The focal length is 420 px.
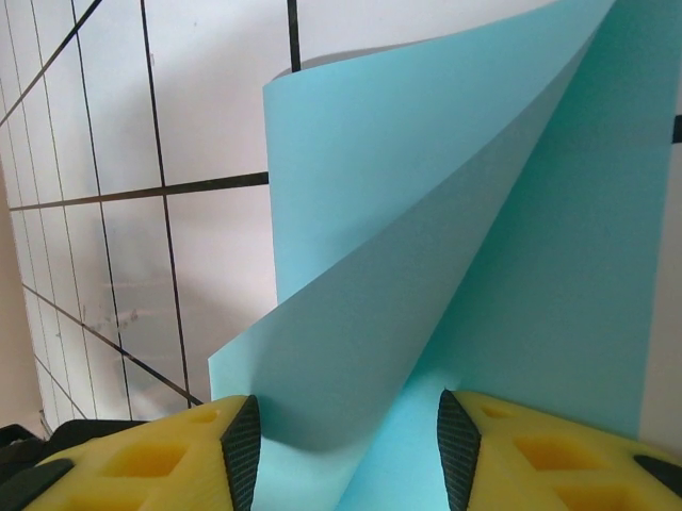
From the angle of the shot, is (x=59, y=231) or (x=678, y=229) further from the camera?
(x=59, y=231)

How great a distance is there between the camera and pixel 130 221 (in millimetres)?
228

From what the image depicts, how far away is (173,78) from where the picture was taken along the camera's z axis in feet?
0.556

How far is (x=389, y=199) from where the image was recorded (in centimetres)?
9.9

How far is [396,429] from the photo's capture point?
0.355 feet

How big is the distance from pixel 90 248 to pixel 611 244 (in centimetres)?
31.8

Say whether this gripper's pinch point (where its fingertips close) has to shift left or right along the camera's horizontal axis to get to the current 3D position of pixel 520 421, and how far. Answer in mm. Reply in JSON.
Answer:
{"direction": "right", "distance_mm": 30}

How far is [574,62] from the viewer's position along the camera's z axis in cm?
6.9

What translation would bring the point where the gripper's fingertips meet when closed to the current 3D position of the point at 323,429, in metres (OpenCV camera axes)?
(-0.006, 0.004, 0.001)

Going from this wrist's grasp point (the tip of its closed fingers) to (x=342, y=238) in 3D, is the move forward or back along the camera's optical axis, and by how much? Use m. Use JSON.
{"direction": "forward", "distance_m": 0.019}

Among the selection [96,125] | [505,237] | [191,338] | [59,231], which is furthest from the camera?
[59,231]

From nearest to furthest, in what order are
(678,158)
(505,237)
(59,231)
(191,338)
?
(678,158) → (505,237) → (191,338) → (59,231)

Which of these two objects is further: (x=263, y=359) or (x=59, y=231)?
(x=59, y=231)

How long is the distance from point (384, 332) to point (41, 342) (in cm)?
59.7

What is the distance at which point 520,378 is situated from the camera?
0.083 metres

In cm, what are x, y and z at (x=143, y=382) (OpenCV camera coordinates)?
(-12.0, 7.5, 25.4)

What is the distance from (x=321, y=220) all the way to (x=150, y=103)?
0.122 meters

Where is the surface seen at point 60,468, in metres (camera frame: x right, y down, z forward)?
(-0.042, 0.031, 0.062)

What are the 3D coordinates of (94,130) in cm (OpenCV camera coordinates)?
(-14.9, -7.8, 25.2)

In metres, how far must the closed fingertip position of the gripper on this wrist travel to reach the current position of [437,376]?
0.022

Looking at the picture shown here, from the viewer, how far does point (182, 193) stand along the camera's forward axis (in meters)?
0.178

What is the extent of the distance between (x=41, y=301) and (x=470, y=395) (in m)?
0.547

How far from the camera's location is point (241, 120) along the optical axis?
0.139 m

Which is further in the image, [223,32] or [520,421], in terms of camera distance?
[223,32]

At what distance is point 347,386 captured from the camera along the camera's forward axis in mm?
90

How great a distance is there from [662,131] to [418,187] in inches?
1.73

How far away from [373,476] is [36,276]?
1.665 ft
